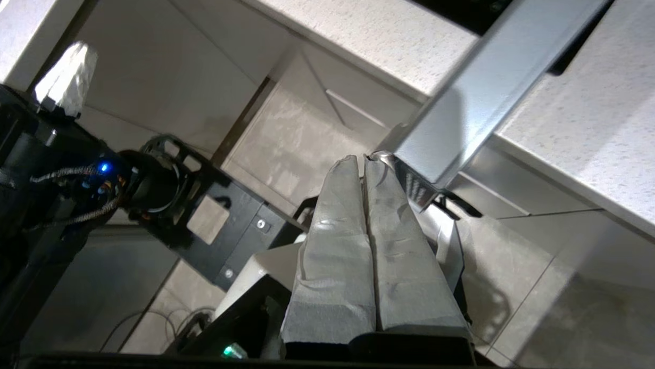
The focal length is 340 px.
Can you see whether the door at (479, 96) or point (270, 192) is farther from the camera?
Point (270, 192)
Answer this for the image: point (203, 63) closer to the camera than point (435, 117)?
No
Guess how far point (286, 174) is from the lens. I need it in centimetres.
Roughly 144.0 centimetres
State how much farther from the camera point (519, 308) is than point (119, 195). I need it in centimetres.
Roughly 74.5 centimetres
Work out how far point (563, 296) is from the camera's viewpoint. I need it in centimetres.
Roughly 113.8 centimetres
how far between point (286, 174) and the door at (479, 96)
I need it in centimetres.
Roughly 132.0 centimetres
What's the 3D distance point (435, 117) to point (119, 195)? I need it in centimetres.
Roughly 43.1 centimetres
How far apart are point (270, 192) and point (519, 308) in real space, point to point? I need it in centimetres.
Roughly 102.6 centimetres
